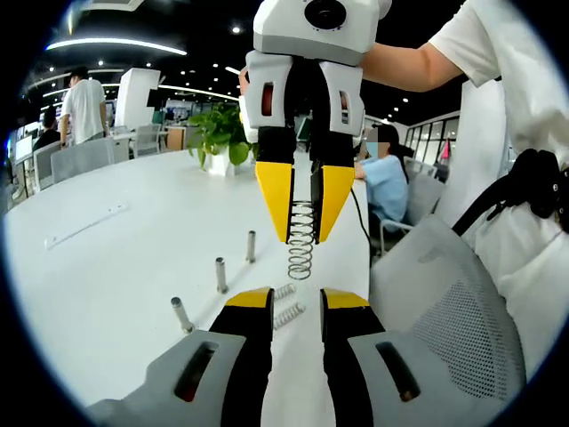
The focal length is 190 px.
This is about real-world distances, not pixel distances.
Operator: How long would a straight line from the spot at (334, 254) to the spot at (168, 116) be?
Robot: 263.9 in
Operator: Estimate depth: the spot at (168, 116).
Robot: 182.6 in
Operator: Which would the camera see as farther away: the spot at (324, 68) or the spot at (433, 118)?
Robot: The spot at (433, 118)
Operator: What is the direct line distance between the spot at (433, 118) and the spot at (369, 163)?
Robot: 185.0 in
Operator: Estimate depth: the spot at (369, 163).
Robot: 43.4 in
